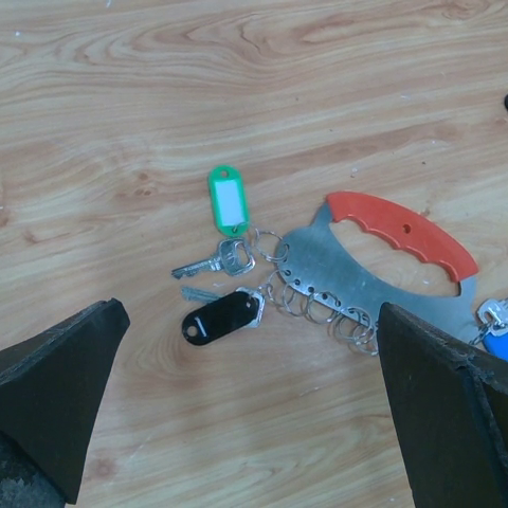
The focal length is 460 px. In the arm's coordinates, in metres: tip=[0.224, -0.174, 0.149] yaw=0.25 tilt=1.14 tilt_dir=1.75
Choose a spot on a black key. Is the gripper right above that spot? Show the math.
Black key: at (227, 314)
Where the gripper would land: (211, 339)
Gap right in the image: about 0.009 m
Gap up in the image: about 0.015 m
Image right, in the arm's axes = (cos(yaw), sin(yaw)) = (cos(0.25), sin(0.25)) = (0.969, 0.247)
Image up, in the arm's axes = (-sin(yaw), cos(yaw)) = (-0.247, 0.969)
Move = gap right * image right + gap up * image up = 0.009 * (0.969, 0.247) + 0.015 * (-0.247, 0.969) = (0.005, 0.017) m
New position = tip + move = (0.224, -0.174) + (0.005, 0.017) = (0.229, -0.157) m
Length of the move = sqrt(0.005^2 + 0.017^2) = 0.018 m
Lined up (within 0.02 m)? 0.018 < 0.02, so yes
